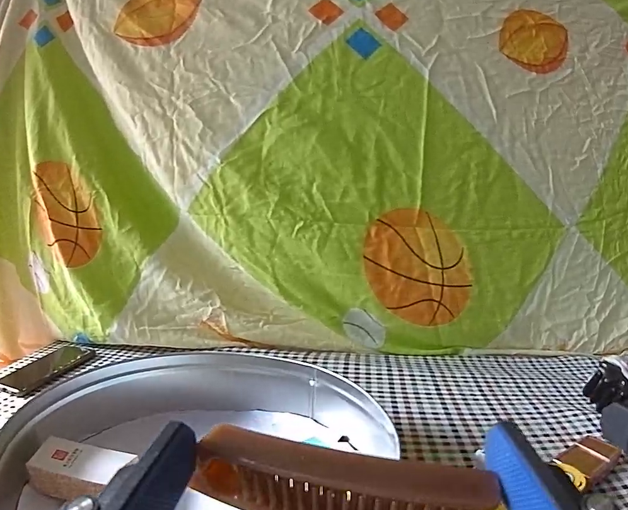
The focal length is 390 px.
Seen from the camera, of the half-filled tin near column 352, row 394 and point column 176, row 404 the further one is point column 176, row 404.
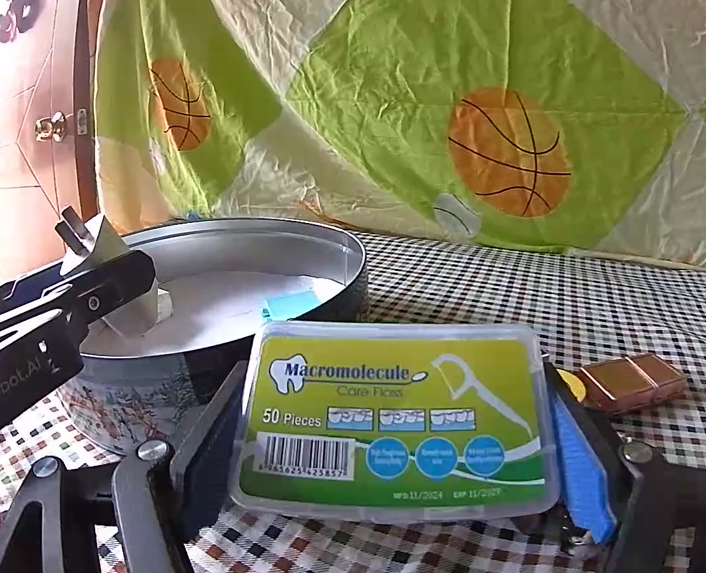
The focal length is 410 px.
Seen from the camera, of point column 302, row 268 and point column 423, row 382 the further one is point column 302, row 268.
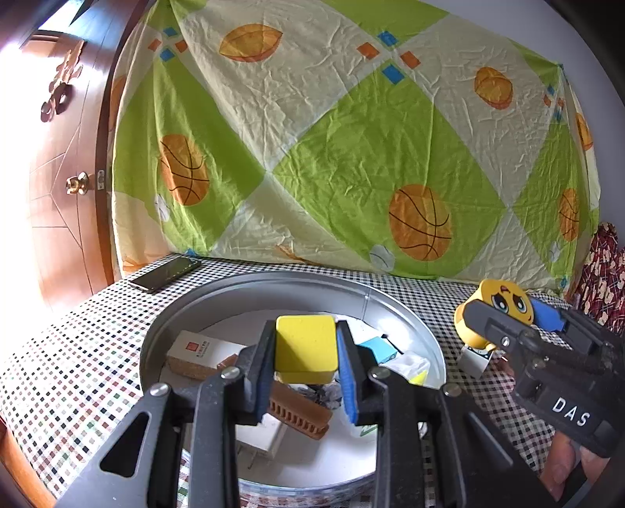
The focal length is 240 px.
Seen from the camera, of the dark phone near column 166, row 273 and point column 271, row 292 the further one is the dark phone near column 166, row 273.
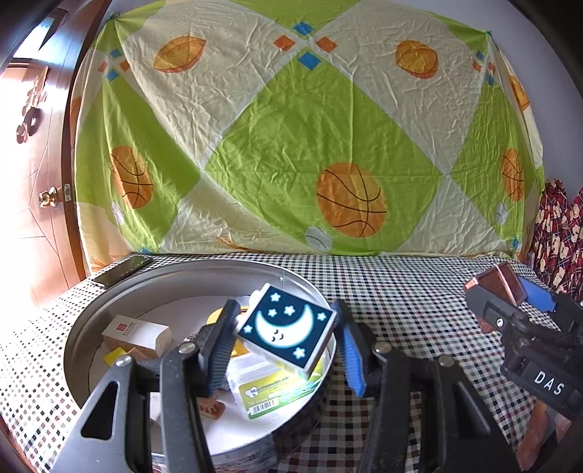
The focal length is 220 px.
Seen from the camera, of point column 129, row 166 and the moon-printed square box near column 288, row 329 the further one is point column 129, row 166.
